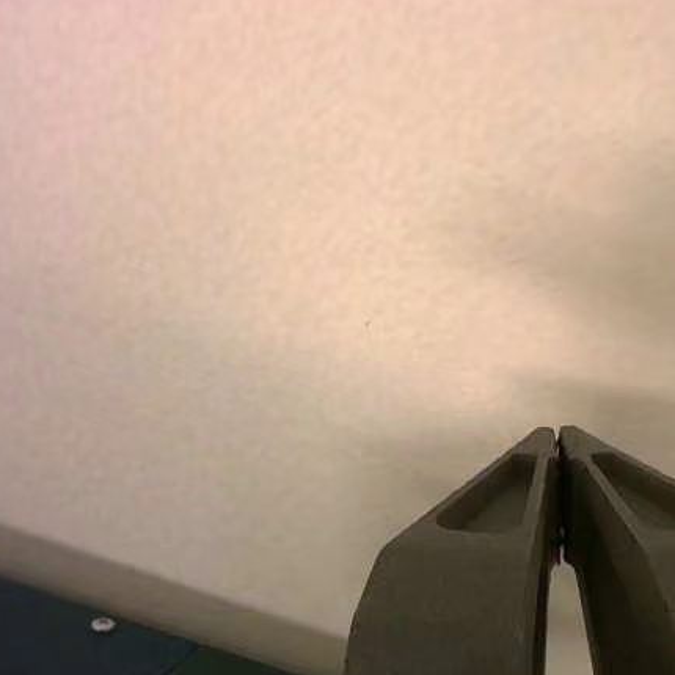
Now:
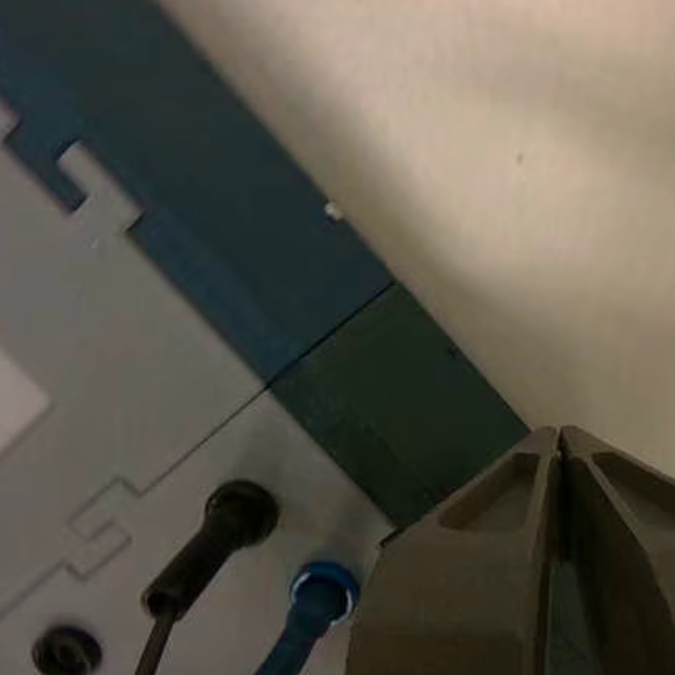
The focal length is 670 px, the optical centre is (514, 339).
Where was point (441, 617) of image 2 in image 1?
on the gripper
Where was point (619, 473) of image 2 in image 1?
on the gripper
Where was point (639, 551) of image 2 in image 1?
on the gripper
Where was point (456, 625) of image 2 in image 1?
on the gripper
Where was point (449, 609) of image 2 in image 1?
on the gripper
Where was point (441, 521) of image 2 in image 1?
on the gripper
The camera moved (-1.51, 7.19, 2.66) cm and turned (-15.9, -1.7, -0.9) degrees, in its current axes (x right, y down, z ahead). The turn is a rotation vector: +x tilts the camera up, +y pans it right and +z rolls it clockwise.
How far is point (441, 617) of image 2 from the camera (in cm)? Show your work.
In image 1: it moves with the camera, so can't triangulate
Estimated depth ~ 7.1 cm
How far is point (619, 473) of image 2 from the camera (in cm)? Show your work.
In image 1: it moves with the camera, so can't triangulate
Estimated depth ~ 11.0 cm
